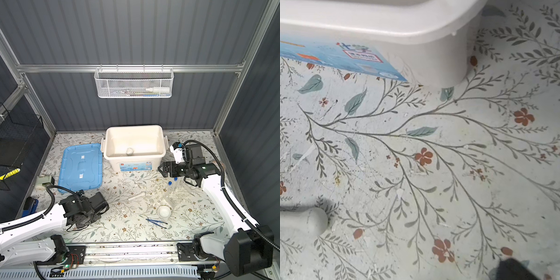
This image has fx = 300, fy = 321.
What's the camera depth reading for the point at (347, 227)? Reply in plain English.
=> Estimated at 29.6 centimeters.
37 centimeters: is the point at (457, 127) farther than that from the camera?
=> no
How far from the camera would you say the point at (307, 268) is? Reply in plain English.
=> Around 29.9 centimeters.
Which one is closer up, the point at (367, 33) or the point at (545, 30)? Reply in plain English.
=> That would be the point at (367, 33).
Please tell me the depth of the point at (297, 272) as seen from the camera. Reply in plain English.
=> Estimated at 30.0 centimeters.
